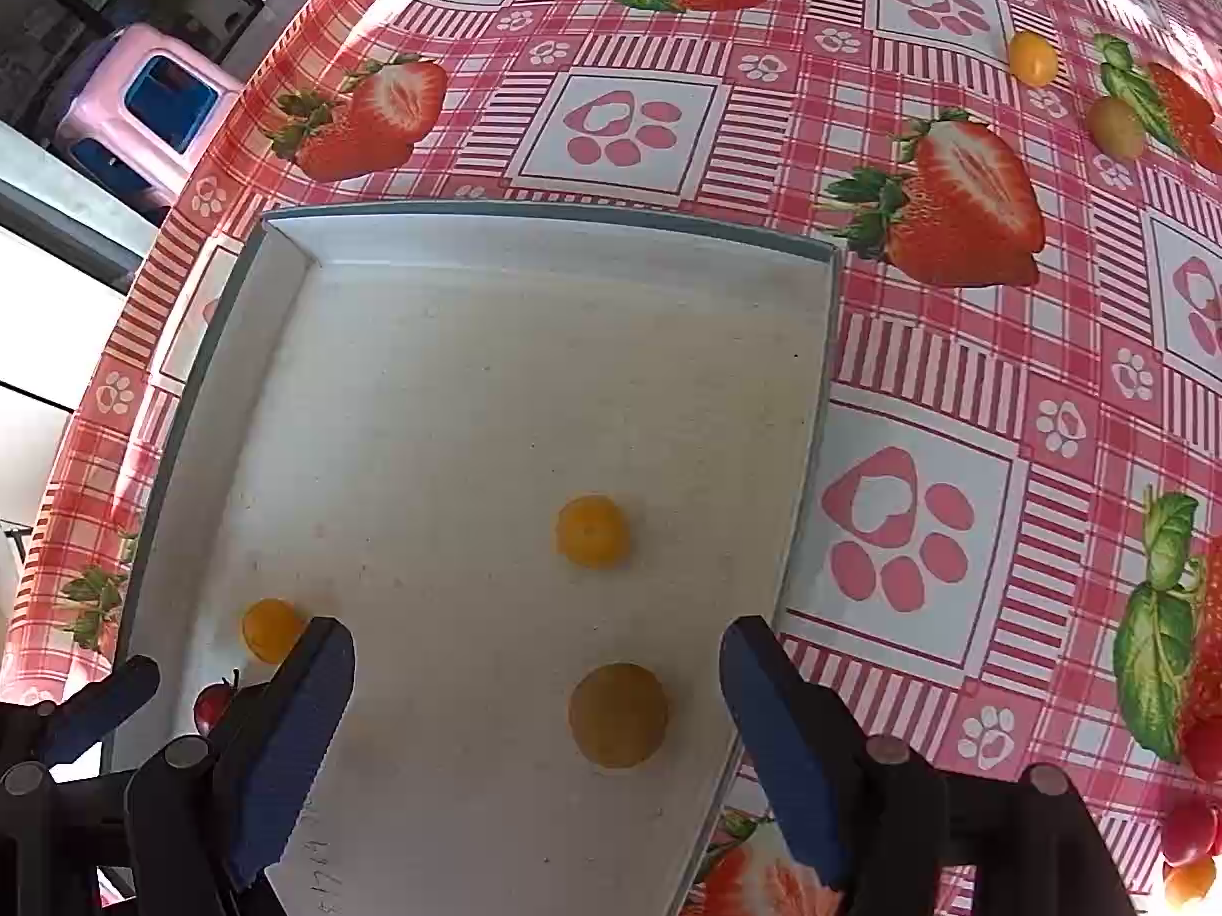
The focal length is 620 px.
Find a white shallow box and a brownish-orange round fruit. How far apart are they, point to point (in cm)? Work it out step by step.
White shallow box: pixel (408, 384), depth: about 20.8 cm
Brownish-orange round fruit: pixel (591, 528), depth: about 15.8 cm
Gap across the image: about 7.3 cm
Depth gap = 20.8 - 15.8 = 5.0 cm
Distance = sqrt(gap across the image^2 + depth gap^2) = sqrt(7.3^2 + 5.0^2) = 8.8 cm
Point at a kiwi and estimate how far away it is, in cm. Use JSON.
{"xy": [619, 704], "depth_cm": 15.3}
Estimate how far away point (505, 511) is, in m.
0.184
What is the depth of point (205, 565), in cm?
22.1
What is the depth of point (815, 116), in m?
0.186
